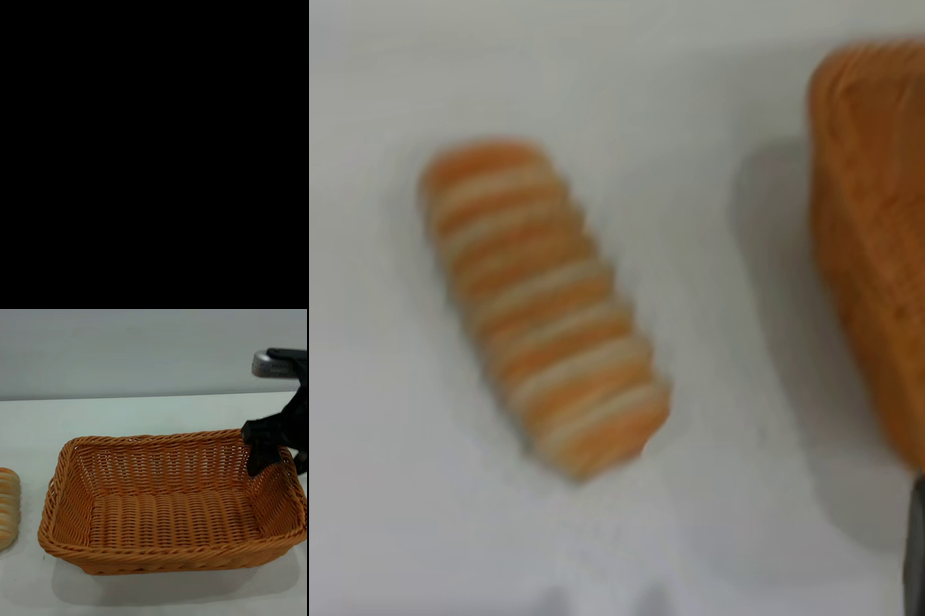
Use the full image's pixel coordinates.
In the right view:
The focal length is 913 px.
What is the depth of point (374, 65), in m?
0.41
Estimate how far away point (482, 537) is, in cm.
35.4
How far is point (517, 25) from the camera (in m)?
0.43
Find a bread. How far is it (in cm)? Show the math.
Position in the image: (544, 330)
Endpoints: (460, 145), (619, 463)
Size in pixels = sqrt((619 - 460)^2 + (463 - 145)^2) = 356 px
True size: about 14.1 cm
Distance = focal length * true size / size in pixels = 913 * 14.1 / 356 = 36.2 cm
